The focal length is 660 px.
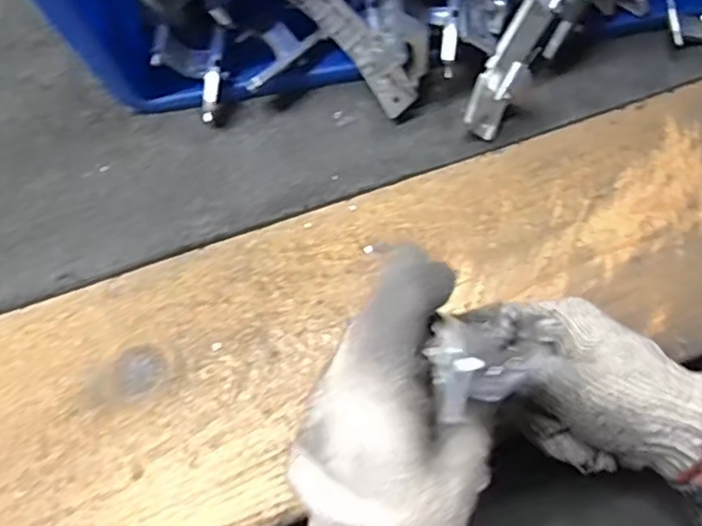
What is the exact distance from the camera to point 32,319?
1.621 ft

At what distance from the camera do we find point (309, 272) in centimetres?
48.7

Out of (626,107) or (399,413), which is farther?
(626,107)

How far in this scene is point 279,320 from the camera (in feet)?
1.57

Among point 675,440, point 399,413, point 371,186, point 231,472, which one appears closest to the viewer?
point 399,413

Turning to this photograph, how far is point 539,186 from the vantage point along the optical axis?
0.49 meters

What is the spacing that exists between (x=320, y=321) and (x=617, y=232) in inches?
8.93

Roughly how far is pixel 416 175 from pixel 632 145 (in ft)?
0.56

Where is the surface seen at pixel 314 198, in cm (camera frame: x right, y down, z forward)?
(-2.5, -4.9, 50.1)

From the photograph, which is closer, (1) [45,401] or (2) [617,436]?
(2) [617,436]

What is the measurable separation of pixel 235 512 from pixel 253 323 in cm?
12.1

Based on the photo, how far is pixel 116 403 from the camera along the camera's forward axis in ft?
1.55

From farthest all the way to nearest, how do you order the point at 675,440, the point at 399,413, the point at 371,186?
the point at 371,186 > the point at 675,440 > the point at 399,413

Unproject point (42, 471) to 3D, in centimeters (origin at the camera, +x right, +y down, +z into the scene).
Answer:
(-19.6, 13.3, 46.5)

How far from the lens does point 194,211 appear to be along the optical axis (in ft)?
1.66

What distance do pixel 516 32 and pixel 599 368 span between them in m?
0.26

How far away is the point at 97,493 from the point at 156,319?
0.11m

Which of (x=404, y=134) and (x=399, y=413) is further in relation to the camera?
(x=404, y=134)

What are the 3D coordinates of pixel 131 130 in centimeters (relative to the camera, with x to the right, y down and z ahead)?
(-17.0, -10.6, 53.9)

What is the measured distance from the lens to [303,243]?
1.620ft

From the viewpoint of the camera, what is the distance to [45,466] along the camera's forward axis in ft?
1.53

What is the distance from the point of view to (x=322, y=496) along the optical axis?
31.5cm

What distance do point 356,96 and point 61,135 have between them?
0.23 meters
